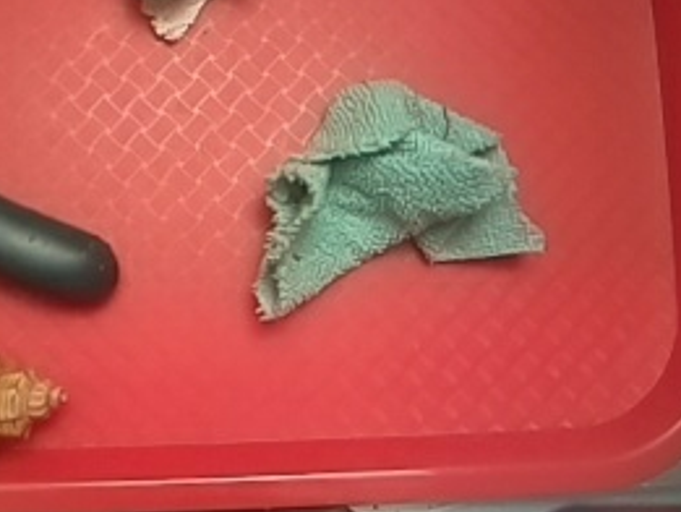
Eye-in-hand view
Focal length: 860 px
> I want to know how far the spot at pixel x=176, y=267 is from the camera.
I'd say 26.5 centimetres.
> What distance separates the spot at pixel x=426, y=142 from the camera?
The depth is 26.9 centimetres.
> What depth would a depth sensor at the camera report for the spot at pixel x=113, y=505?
Maybe 24.0 centimetres.
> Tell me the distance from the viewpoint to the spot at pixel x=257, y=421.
Approximately 26.5 centimetres.
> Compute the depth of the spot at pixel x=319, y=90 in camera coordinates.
Depth: 27.8 centimetres.
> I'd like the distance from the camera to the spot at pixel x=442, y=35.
About 28.8 centimetres from the camera.
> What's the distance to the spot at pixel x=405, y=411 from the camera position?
Around 27.5 centimetres.
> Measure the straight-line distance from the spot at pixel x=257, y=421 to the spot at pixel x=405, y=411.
Roughly 4.6 centimetres in a straight line.
